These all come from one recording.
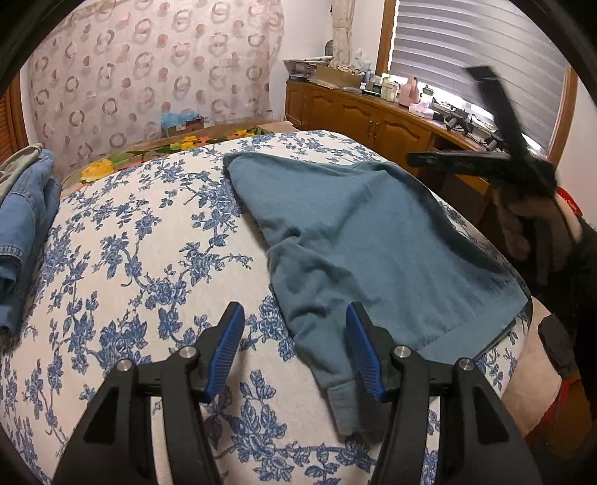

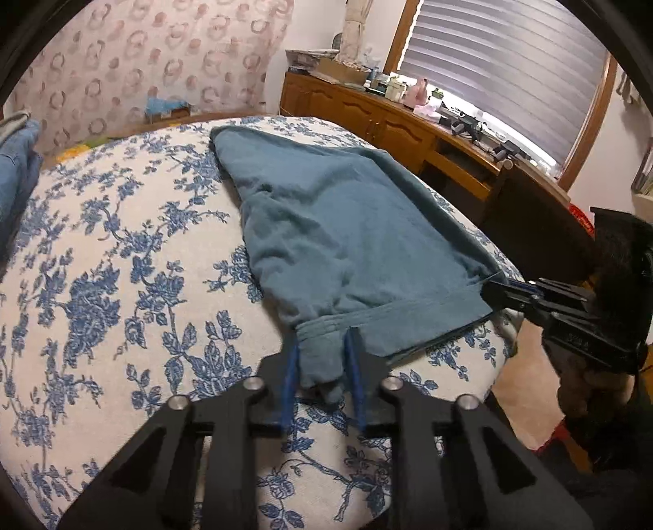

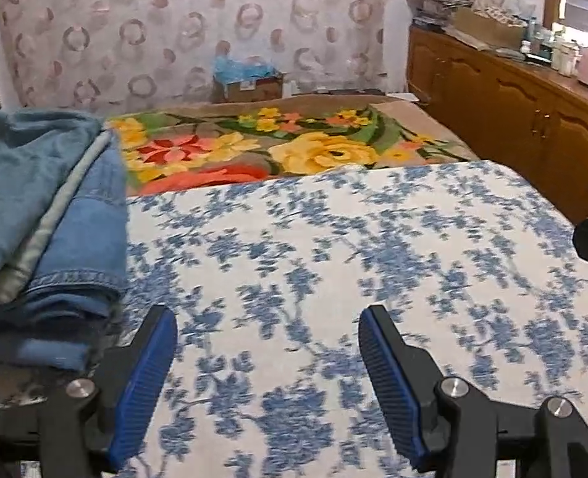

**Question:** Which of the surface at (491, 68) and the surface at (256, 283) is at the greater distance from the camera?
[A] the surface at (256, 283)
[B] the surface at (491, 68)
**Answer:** [B]

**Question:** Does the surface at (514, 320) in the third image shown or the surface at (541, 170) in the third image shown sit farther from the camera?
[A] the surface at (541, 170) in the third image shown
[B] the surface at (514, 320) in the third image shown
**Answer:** [A]

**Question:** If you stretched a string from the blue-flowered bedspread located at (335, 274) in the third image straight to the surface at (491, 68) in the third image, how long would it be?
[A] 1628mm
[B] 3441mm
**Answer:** [A]

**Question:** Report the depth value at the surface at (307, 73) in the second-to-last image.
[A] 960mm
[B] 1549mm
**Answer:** [B]

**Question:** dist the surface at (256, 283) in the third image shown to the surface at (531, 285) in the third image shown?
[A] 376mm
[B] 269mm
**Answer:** [B]

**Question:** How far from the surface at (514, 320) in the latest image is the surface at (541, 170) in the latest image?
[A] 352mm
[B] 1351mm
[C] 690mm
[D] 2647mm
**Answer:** [B]

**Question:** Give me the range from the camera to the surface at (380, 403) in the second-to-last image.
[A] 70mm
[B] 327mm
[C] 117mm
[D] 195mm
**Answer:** [A]

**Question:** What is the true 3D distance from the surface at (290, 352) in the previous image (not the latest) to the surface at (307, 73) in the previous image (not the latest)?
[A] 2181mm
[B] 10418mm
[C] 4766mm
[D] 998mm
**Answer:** [A]

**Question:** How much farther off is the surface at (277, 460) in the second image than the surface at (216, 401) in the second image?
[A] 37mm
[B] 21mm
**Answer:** [B]

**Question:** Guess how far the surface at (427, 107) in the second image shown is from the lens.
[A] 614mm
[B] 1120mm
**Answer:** [B]

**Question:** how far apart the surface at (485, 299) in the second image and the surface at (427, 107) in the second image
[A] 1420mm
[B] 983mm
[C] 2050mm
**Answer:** [A]

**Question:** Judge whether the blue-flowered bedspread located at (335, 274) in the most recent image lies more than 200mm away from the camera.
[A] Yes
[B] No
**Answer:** [A]

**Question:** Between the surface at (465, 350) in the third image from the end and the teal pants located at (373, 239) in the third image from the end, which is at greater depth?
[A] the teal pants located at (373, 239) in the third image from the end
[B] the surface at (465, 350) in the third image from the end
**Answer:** [A]

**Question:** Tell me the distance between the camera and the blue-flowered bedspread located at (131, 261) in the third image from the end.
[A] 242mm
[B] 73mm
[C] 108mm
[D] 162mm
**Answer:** [D]

